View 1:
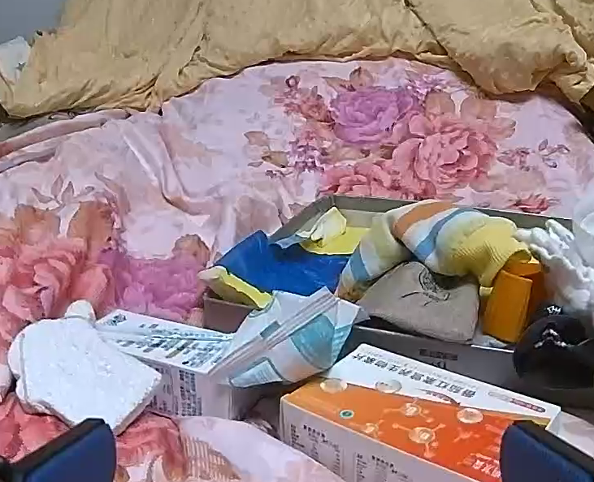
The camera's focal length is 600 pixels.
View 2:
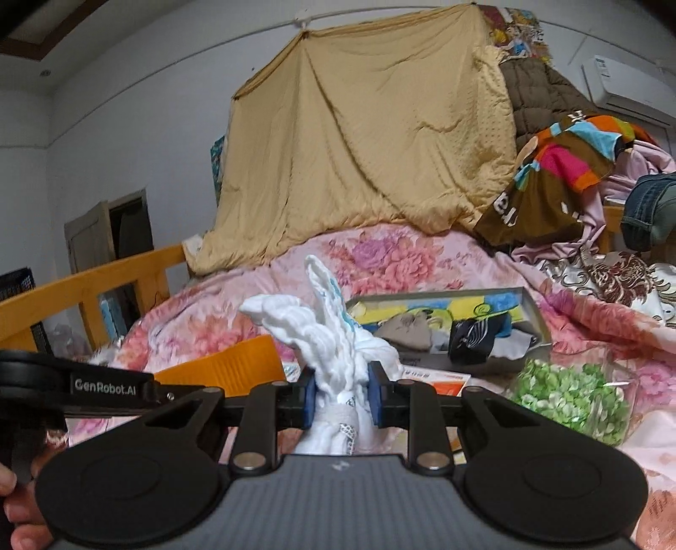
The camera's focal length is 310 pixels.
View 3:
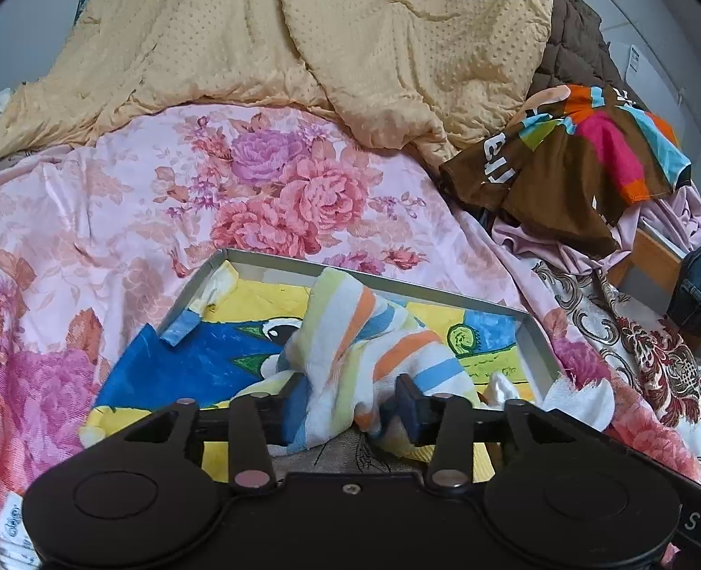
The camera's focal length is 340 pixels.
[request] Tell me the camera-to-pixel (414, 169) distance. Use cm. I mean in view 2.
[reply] 105.2
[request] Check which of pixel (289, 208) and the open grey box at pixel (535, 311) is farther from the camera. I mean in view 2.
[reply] pixel (289, 208)
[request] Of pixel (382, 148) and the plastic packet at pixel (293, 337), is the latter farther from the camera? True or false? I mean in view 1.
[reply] false
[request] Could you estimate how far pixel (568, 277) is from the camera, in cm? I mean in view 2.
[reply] 48.5
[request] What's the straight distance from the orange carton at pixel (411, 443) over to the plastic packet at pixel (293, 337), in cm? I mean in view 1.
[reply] 8.0
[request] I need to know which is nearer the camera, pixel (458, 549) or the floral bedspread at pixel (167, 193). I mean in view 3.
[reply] pixel (458, 549)
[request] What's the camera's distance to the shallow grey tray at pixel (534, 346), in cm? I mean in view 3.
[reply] 32.9
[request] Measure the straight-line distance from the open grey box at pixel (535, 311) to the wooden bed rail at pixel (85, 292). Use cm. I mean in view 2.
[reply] 83.7
